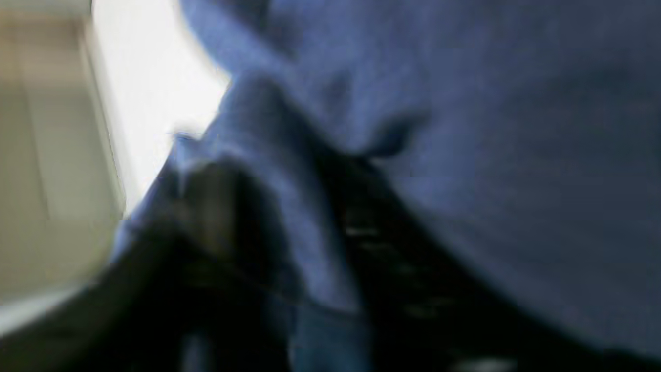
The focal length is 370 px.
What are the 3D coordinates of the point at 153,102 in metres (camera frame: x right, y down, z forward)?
(-0.185, -0.086, 0.374)

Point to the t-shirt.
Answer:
[477, 131]

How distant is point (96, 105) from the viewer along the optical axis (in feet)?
1.913

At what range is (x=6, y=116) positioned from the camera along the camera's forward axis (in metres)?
0.515

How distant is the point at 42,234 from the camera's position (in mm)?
485

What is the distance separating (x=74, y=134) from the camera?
0.552m

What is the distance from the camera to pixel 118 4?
45.0 cm

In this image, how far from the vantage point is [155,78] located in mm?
360

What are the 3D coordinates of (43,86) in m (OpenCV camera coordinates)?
(-0.453, -0.157, 0.555)

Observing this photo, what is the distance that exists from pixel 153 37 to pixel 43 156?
1.044 ft

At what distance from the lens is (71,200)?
51.8 cm

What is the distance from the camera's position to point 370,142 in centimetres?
12.5

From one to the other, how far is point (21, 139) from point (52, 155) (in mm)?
46

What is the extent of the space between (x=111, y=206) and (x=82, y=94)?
0.644 ft

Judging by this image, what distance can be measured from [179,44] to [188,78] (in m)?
0.033
